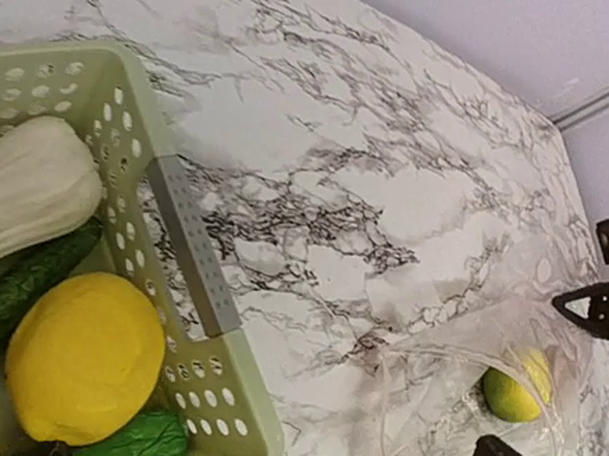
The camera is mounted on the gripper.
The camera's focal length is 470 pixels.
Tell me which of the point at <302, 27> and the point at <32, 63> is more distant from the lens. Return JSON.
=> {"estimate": "point at <302, 27>"}
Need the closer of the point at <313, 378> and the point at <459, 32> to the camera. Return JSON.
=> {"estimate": "point at <313, 378>"}
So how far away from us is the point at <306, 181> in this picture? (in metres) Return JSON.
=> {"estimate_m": 0.356}
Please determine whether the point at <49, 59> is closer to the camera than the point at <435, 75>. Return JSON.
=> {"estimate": true}
